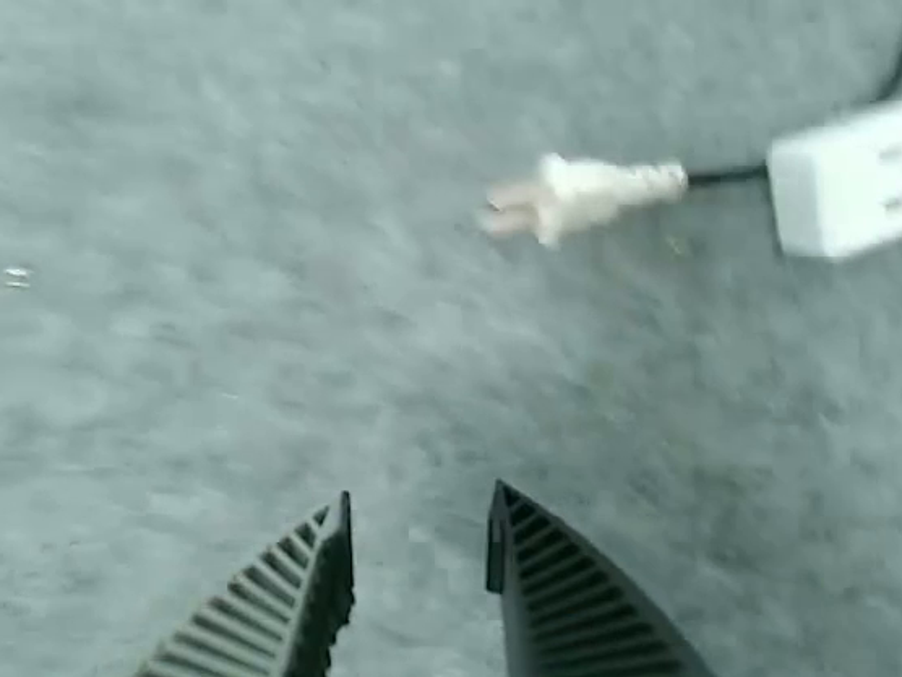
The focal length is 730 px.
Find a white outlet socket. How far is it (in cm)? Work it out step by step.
Location: (865, 182)
Edge pixels: (850, 118), (890, 240)
Apparent size = sqrt((890 - 850)**2 + (240 - 118)**2) = 128 px
Physical size ~ 3.1 cm
Depth = focal length * physical size / apparent size = 730 * 3.1 / 128 = 17.7 cm
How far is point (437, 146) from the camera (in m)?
0.204
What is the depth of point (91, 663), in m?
0.172
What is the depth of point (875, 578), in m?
0.173
